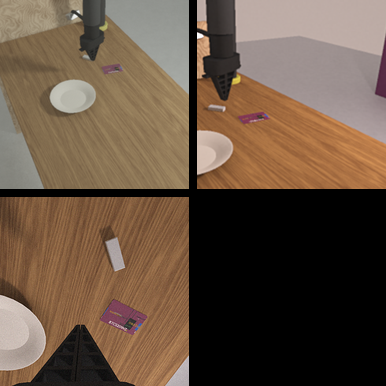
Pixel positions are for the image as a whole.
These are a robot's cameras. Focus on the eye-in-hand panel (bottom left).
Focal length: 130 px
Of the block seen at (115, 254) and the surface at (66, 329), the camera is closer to the block seen at (115, 254).
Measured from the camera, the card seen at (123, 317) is twenty-seven centimetres away.
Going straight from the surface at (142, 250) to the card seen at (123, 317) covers thirteen centimetres.
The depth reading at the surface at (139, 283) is twenty-four centimetres.
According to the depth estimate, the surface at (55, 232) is twenty centimetres from the camera.
